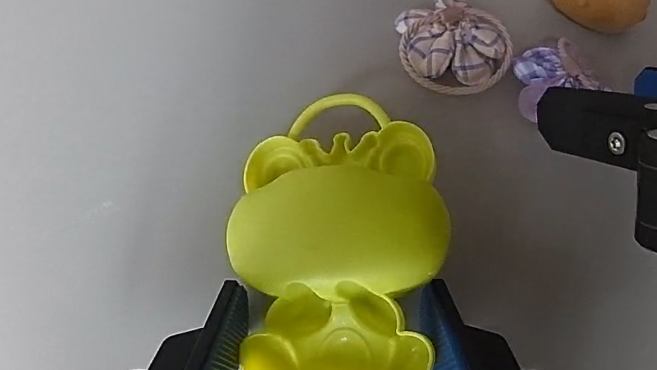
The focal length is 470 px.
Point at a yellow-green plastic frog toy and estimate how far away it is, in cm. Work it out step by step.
Pixel: (344, 228)
Endpoints: (227, 246), (444, 257)
Size in pixels = √((444 - 227)² + (257 - 246)²) = 217 px
Actual size ≈ 5.2 cm
Depth = focal length × actual size / size in pixels = 470 × 5.2 / 217 = 11.3 cm
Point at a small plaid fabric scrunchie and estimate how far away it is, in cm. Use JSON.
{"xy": [459, 41], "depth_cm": 14.8}
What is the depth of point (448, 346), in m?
0.092
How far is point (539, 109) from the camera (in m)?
0.125
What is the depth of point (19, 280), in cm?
12.6
